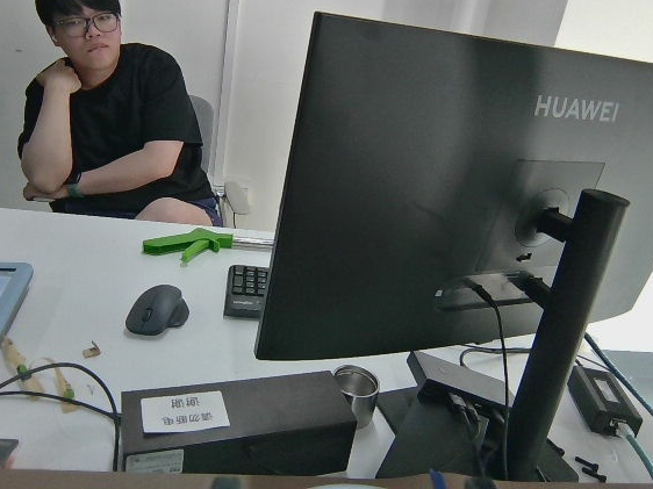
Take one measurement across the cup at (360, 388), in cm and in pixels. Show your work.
Real size ≈ 6.3 cm
Edge pixels: (350, 364), (372, 415)
Size in pixels = √((372 − 350)² + (415 − 364)²) = 56 px
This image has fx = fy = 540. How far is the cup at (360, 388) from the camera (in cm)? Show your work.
Distance from the camera = focal length × real size ÷ size in pixels = 540 × 6.3 ÷ 56 = 60.8 cm
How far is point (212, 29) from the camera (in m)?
2.09
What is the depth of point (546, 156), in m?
0.50
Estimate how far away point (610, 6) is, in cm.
153.6
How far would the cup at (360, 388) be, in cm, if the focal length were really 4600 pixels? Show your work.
Distance from the camera = focal length × real size ÷ size in pixels = 4600 × 6.3 ÷ 56 = 517.5 cm
